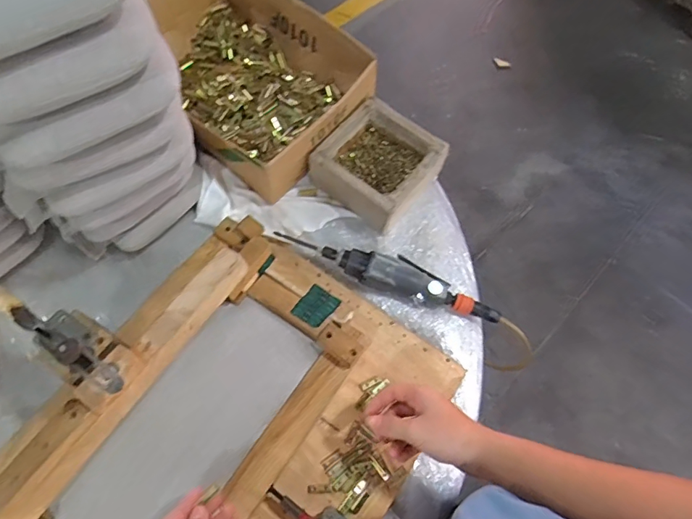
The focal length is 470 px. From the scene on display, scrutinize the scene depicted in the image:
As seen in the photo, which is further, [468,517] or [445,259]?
[445,259]

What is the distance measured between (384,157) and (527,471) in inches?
21.42

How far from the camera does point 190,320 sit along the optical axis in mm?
583

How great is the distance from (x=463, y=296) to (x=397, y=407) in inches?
8.76

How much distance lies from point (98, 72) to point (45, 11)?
0.060 meters

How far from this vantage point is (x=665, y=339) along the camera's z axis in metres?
1.554

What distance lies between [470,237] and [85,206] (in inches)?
54.51

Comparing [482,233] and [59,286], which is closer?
[59,286]

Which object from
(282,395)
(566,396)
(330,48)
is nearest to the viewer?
(282,395)

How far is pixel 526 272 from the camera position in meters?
1.603

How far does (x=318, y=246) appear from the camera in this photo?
739 millimetres

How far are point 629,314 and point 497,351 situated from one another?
1.660 feet

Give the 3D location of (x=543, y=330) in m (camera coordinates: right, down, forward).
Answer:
(0.704, 0.251, 1.657)

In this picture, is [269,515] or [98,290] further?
[98,290]

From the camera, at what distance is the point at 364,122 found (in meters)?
0.804

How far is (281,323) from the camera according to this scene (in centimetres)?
64.6

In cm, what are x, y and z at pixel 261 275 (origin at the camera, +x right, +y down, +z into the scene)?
(-12.3, 2.4, 67.9)

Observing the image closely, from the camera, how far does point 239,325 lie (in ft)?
2.094

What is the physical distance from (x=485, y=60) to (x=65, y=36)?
2.135 m

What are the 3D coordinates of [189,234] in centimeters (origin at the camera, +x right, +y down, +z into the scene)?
(-25.9, -4.1, 77.3)

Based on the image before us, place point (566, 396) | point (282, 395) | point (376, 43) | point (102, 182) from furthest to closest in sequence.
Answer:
point (376, 43)
point (566, 396)
point (282, 395)
point (102, 182)

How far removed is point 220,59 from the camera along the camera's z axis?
917mm

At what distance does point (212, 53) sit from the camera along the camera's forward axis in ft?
3.011
